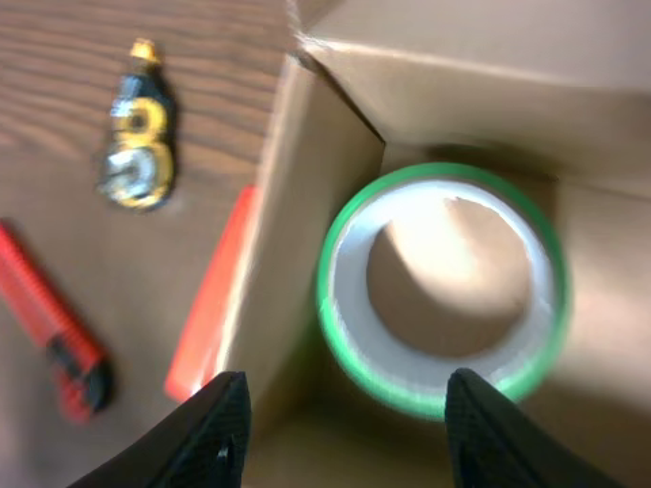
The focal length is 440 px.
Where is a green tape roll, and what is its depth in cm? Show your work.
Position in the image: (396, 373)
Opposite edges: (321, 317), (563, 259)
Apparent size = √((563 - 321)² + (317 - 259)²) = 249 px
Real size ≈ 8.7 cm
Distance = focal length · real size / apparent size = 440 · 8.7 / 249 = 15.4 cm
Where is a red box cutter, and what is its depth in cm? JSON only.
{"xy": [58, 336], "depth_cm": 26.1}
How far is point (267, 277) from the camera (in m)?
0.136
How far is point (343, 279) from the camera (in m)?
0.178
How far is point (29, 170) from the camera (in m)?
0.287
